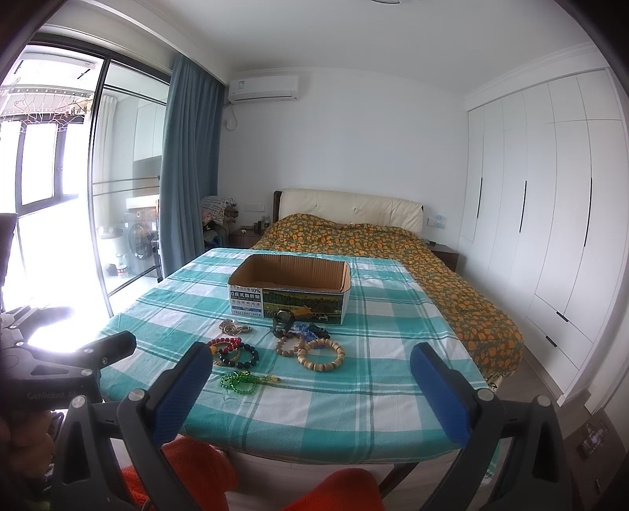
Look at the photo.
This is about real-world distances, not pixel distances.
distance between the point at (x=151, y=245) and the point at (x=432, y=83): 3.82 m.
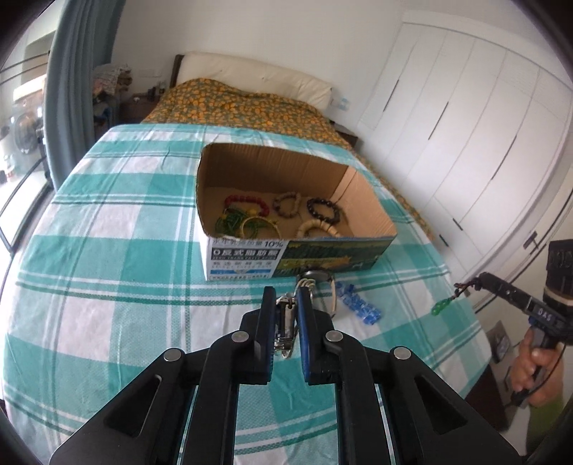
distance between the point at (x=212, y=159) and the point at (x=195, y=236): 0.13 m.
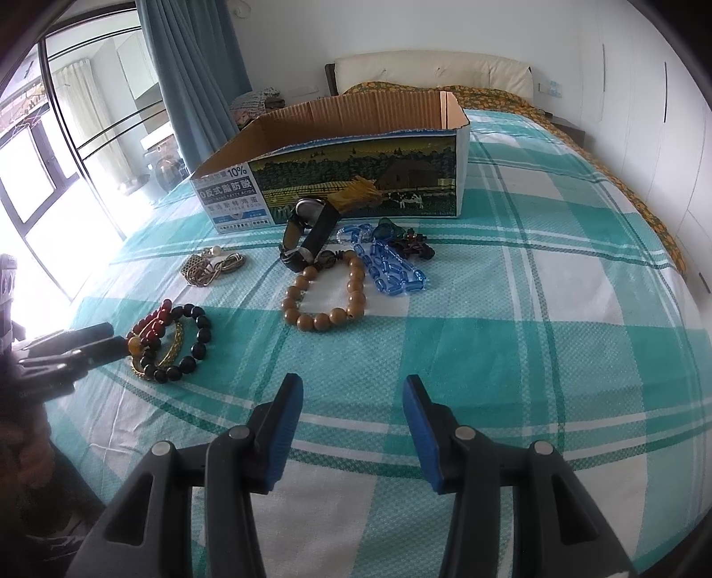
distance between the point at (x=526, y=353) and the point at (x=271, y=161): 0.25 m.
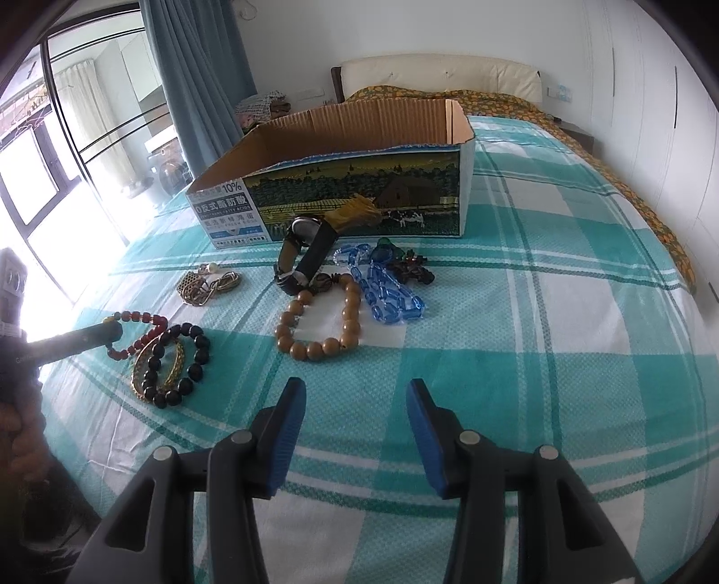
distance between the point at (x=357, y=91) and the point at (x=160, y=334): 2.26 m.
